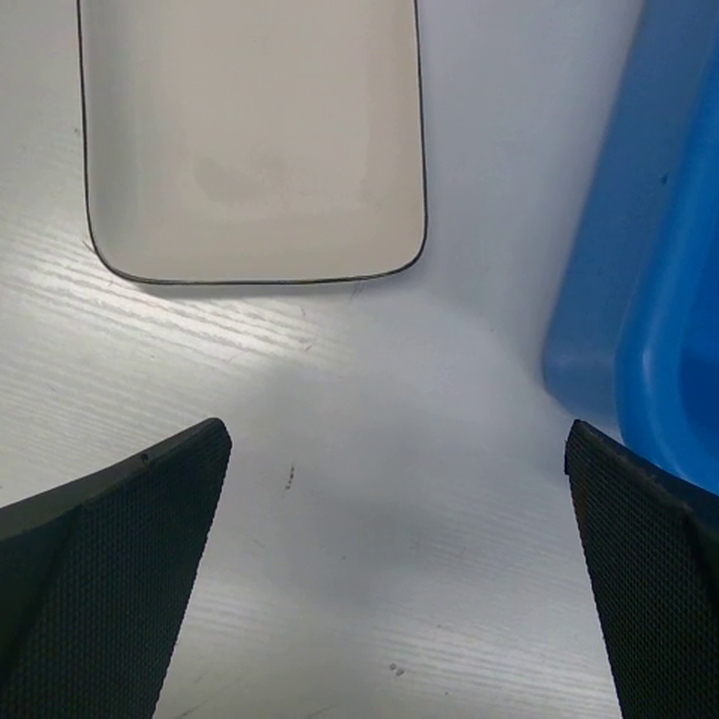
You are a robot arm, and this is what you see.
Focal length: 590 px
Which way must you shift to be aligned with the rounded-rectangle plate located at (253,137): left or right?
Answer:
It's left for the rounded-rectangle plate located at (253,137).
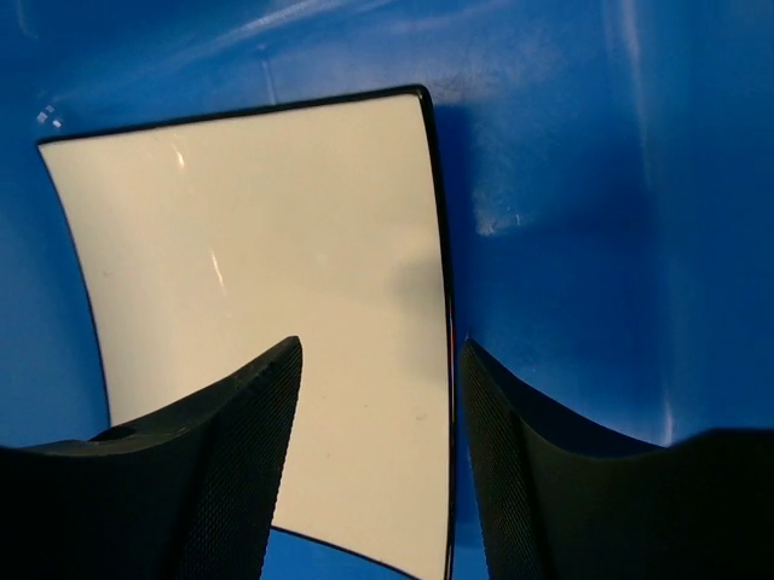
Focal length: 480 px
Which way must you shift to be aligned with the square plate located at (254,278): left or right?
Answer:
It's left for the square plate located at (254,278).
